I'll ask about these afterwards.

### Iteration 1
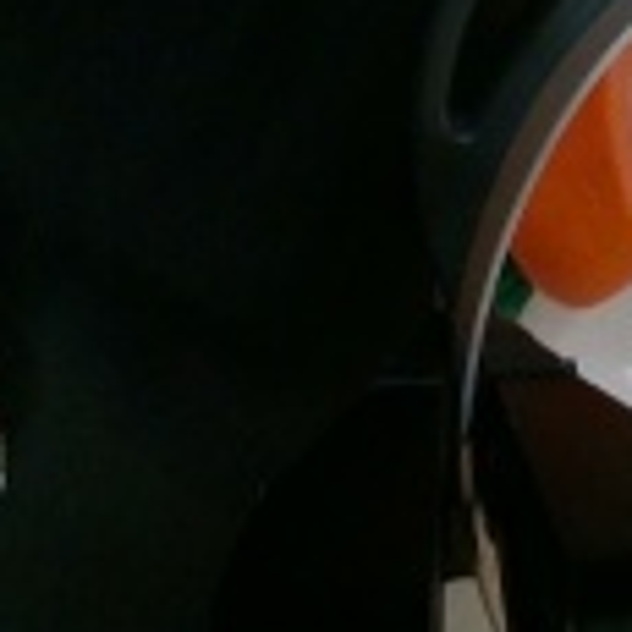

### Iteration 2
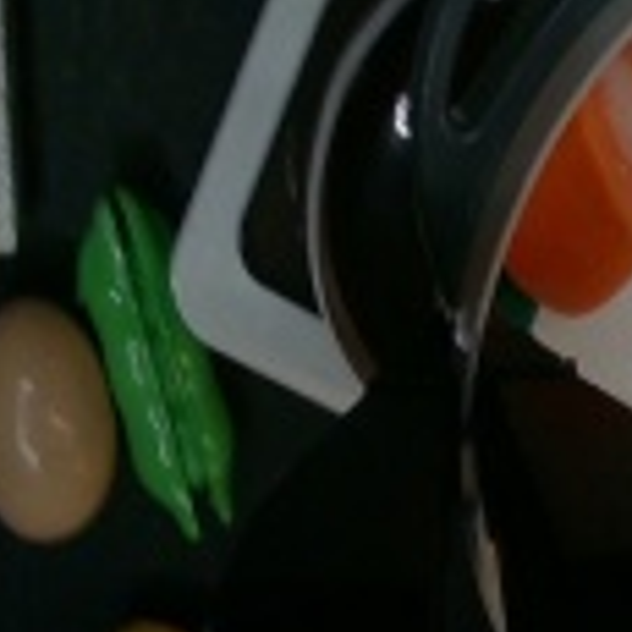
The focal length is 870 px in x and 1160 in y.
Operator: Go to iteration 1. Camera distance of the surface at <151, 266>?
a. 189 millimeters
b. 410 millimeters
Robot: a.
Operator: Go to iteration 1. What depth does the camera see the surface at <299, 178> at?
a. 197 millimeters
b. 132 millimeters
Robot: a.
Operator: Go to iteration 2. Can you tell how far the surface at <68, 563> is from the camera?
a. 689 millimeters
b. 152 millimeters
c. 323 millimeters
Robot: c.
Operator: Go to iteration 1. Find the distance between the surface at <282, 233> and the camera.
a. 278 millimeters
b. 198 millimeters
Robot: b.
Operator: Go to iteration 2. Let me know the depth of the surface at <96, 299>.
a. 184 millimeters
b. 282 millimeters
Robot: b.
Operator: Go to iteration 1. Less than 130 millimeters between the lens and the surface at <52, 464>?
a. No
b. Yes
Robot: a.
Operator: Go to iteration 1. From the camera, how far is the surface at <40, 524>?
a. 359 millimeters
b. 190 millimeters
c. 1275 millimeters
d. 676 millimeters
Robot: b.
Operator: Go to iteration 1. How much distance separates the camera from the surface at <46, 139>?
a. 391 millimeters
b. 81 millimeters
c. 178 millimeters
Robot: c.
